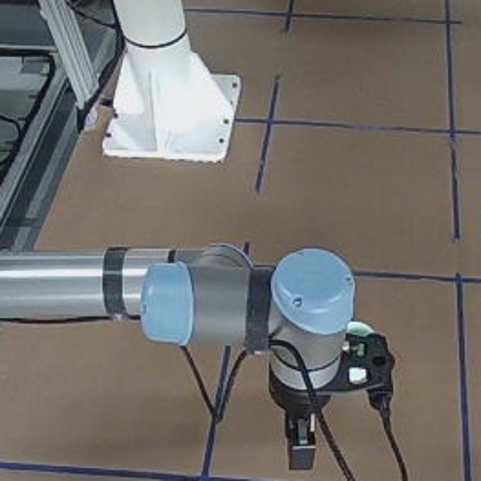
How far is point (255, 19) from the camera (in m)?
1.706
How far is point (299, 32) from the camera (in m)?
1.684
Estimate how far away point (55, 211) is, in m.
1.336
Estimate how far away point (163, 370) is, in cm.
112.7
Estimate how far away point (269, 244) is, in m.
1.289
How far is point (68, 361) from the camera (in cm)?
114.3
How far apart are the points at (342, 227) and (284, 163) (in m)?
0.212
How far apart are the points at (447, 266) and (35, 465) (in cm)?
77.3
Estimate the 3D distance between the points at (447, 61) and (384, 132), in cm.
30.3
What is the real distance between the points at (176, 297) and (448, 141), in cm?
98.7
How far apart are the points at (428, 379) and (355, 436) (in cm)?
15.8
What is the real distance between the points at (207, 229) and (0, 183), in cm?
140.1
